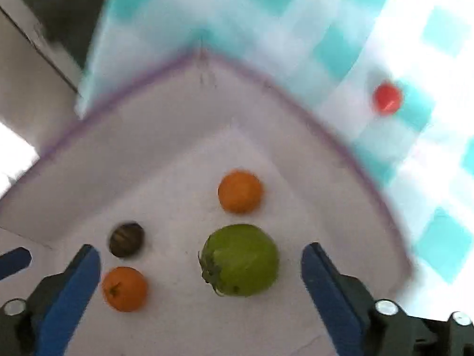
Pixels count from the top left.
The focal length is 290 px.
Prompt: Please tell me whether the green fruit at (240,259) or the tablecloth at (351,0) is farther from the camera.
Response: tablecloth

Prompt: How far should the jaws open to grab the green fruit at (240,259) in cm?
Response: 6.3

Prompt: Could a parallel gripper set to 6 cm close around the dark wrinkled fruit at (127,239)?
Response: Yes.

